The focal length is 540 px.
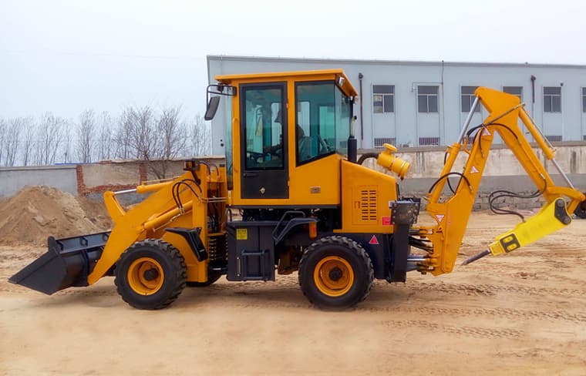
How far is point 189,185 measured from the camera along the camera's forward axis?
23.2ft

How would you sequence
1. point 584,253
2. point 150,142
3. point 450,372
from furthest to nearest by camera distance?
point 150,142 > point 584,253 > point 450,372

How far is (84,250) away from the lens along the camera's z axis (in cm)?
722

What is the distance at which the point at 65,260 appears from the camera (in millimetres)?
6836

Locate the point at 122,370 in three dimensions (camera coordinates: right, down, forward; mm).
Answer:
(-1481, 1582, 4711)

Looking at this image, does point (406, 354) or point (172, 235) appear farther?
point (172, 235)

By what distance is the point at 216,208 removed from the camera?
739cm

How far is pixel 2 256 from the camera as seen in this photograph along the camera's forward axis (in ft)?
36.8

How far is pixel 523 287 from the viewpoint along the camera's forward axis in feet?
24.5

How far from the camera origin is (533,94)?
97.4ft

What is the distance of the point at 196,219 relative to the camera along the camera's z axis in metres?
7.04

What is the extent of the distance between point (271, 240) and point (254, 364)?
7.00 ft

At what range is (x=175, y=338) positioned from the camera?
219 inches

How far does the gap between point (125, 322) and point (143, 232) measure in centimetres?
134

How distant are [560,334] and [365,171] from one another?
2709 mm

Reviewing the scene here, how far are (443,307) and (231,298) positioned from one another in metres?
2.73

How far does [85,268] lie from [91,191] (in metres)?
9.76

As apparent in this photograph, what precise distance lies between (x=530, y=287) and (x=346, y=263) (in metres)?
2.86

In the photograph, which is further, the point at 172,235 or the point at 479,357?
the point at 172,235

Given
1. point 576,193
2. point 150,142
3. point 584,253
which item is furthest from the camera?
point 150,142

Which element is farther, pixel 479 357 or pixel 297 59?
pixel 297 59

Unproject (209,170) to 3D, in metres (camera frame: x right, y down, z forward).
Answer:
(-1.11, -0.23, 7.21)

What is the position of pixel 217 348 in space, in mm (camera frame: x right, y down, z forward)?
(-725, 1550, 5238)
